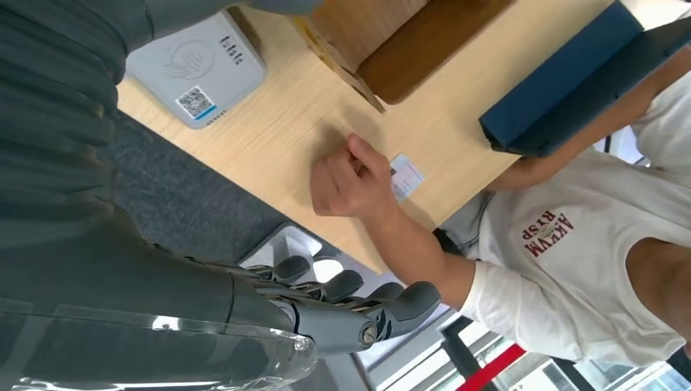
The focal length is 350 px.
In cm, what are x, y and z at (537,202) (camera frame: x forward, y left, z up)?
(75.1, -41.3, -0.5)

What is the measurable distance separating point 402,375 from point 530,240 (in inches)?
124.98

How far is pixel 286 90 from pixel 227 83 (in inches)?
2.95

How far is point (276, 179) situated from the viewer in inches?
16.66

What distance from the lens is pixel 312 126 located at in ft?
1.317

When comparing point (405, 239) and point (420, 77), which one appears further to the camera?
point (405, 239)

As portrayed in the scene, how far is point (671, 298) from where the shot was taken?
0.516 m

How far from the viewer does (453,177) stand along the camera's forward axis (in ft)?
1.958

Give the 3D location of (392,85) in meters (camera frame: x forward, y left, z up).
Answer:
(0.258, -0.034, 0.084)

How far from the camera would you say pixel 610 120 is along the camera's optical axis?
1.930ft

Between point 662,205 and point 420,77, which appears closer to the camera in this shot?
point 420,77

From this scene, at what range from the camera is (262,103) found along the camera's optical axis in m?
0.356

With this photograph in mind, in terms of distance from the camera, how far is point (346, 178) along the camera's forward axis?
413 millimetres

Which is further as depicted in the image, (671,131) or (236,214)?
(236,214)

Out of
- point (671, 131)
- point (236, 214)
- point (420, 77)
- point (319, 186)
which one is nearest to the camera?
point (420, 77)

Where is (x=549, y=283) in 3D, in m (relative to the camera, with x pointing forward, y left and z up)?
(0.661, -0.387, -0.158)

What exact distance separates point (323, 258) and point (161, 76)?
1.651m

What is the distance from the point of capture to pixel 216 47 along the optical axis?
0.906 ft

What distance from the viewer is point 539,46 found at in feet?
1.616

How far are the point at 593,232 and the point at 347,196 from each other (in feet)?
1.717

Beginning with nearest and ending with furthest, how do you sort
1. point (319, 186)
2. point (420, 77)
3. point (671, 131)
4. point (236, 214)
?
point (420, 77) → point (319, 186) → point (671, 131) → point (236, 214)

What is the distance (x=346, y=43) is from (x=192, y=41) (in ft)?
0.387

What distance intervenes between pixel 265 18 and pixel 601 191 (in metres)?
0.694
